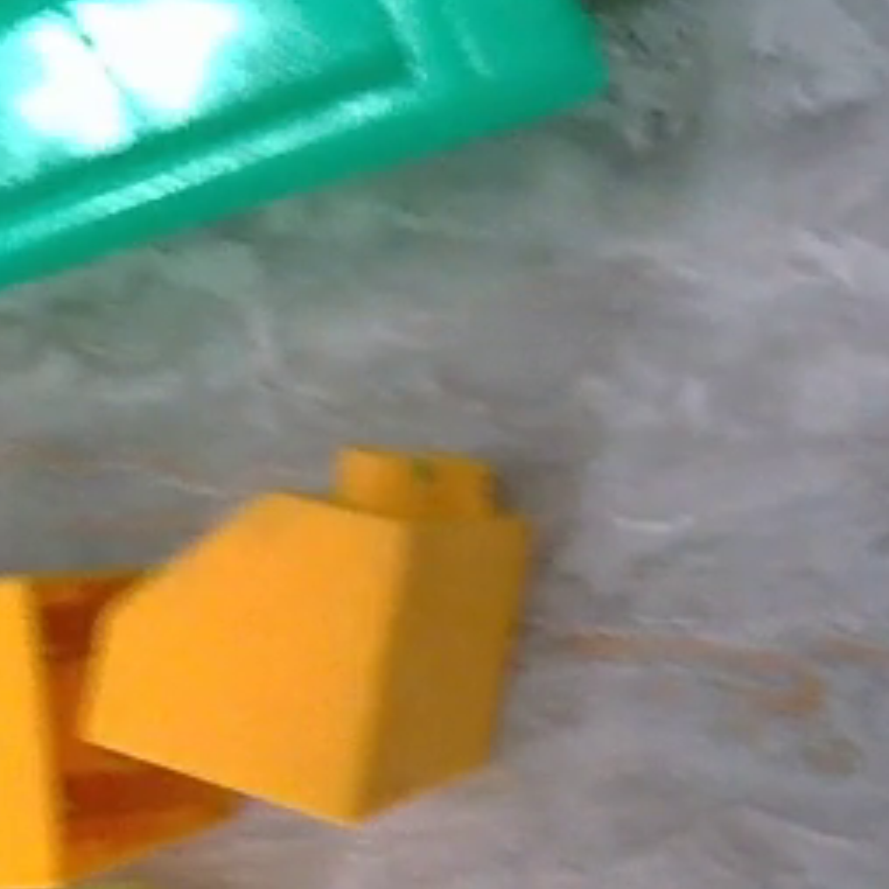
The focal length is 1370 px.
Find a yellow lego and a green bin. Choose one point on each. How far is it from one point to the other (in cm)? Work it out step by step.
Yellow lego: at (313, 645), depth ≈ 12.7 cm
Green bin: at (57, 75), depth ≈ 12.8 cm
Gap in the image plane ≈ 5.9 cm
Depth gap = 12.8 − 12.7 = 0.1 cm
Straight-line distance = √(gap in the image plane² + depth gap²) = √(5.9² + 0.1²) = 5.9 cm
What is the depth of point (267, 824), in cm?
16.3
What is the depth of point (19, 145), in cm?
13.3
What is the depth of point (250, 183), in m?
0.13
